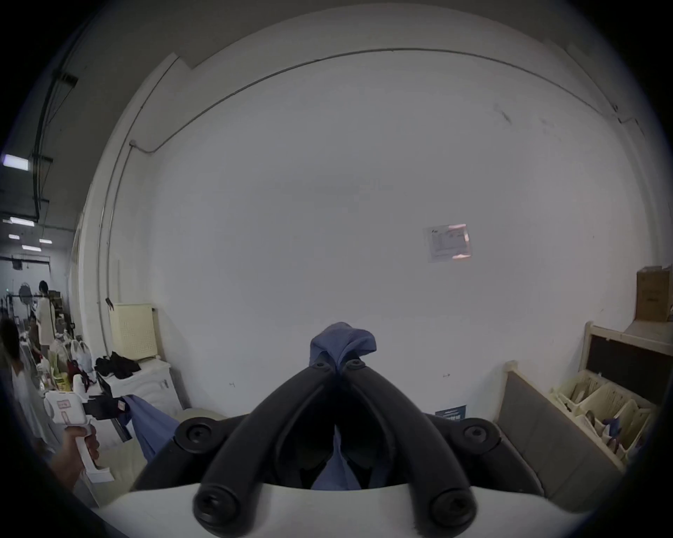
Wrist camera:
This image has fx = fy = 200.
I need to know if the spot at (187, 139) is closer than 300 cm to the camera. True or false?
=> true
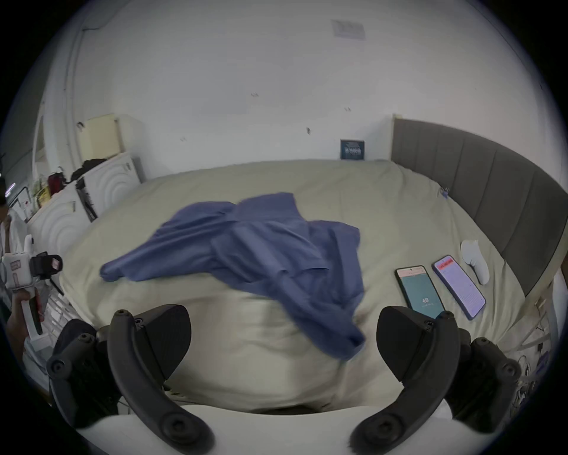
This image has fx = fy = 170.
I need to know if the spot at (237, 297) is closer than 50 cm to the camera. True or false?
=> true
